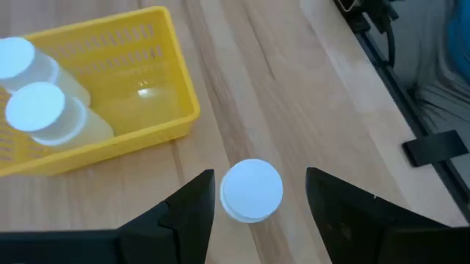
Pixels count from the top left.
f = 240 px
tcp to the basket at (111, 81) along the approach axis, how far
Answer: Approx. 14.1 cm.
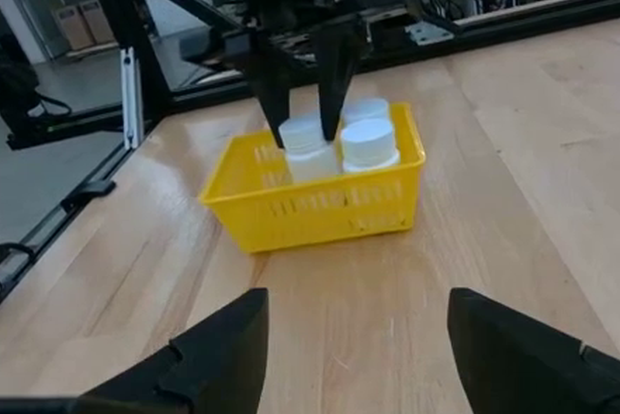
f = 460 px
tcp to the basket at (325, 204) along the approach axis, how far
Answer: Approx. 19.8 cm.
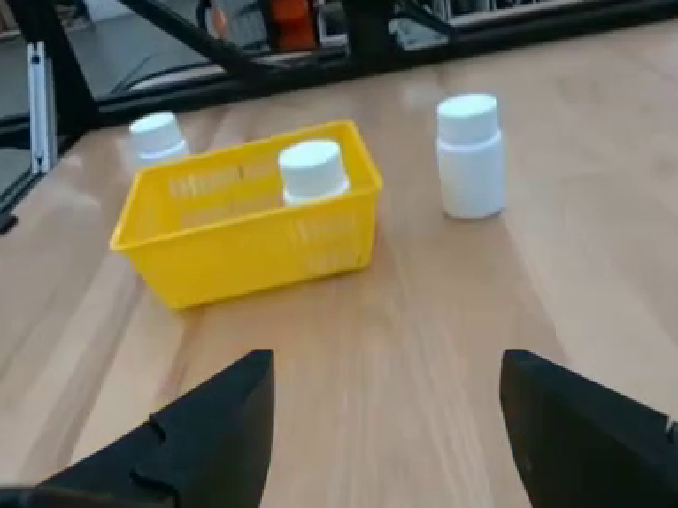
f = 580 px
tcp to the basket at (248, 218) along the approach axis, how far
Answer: Approx. 20.1 cm.
